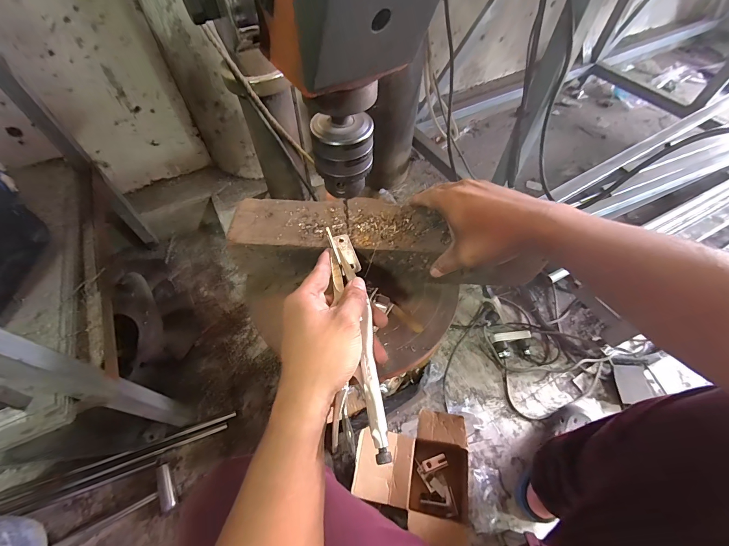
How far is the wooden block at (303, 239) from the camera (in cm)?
45.0
